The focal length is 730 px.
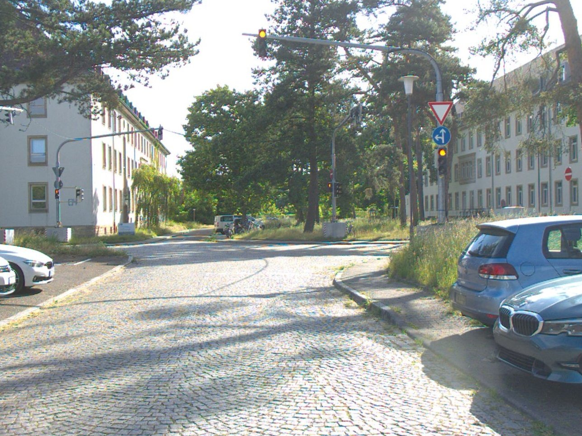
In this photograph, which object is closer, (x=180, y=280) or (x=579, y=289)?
(x=579, y=289)

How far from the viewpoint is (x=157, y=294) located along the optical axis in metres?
15.0

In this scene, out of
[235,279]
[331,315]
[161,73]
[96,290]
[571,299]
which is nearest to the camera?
[571,299]

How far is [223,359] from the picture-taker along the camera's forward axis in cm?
801

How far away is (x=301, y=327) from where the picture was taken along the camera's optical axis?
1049cm

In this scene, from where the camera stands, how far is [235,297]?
14300mm

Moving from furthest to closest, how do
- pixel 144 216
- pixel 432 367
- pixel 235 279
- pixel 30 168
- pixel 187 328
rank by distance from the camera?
pixel 144 216 > pixel 30 168 > pixel 235 279 > pixel 187 328 > pixel 432 367

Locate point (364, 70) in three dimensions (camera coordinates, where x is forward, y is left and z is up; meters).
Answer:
(46.79, -4.65, 8.93)

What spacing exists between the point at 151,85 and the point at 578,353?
23.5m

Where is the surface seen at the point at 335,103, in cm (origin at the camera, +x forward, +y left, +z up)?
(4690, -280, 699)

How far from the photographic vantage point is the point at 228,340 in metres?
9.24

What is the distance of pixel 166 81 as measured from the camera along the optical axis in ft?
98.4

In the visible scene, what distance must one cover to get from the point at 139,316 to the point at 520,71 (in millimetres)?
22297

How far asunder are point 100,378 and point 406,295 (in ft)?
25.0

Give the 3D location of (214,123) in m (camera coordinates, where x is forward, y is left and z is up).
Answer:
(65.20, 6.88, 8.07)

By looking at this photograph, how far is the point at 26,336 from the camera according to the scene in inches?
397

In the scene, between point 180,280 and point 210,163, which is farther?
point 210,163

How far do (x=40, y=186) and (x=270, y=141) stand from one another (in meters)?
18.3

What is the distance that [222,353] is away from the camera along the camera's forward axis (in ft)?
27.3

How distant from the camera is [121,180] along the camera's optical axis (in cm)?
7014

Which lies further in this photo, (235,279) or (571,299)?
(235,279)

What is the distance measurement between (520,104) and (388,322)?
20447 mm

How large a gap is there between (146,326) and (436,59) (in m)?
39.0
